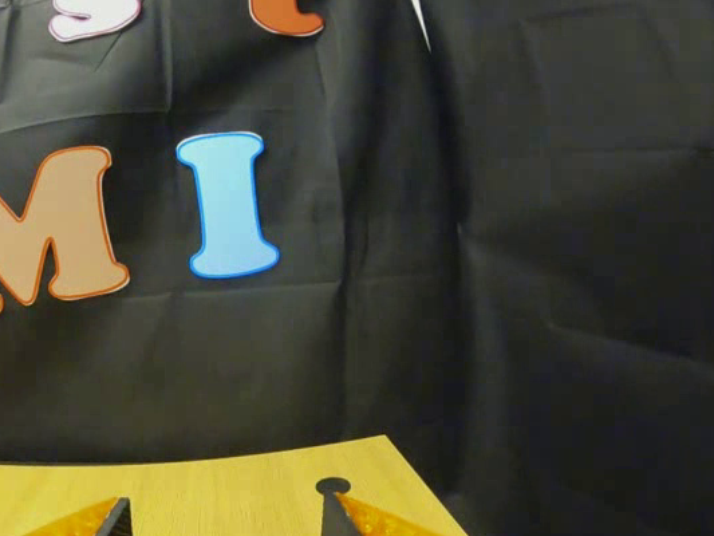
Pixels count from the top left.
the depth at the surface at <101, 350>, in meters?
Maybe 0.691 m.

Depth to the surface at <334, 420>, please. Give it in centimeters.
That's 93.7 cm.

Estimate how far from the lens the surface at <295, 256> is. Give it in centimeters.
I'd say 88.6 cm.

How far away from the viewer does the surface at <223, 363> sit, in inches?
The depth is 31.5 in.

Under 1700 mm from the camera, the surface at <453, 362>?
yep

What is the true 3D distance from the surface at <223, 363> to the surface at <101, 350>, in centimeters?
Approximately 23.8 cm.

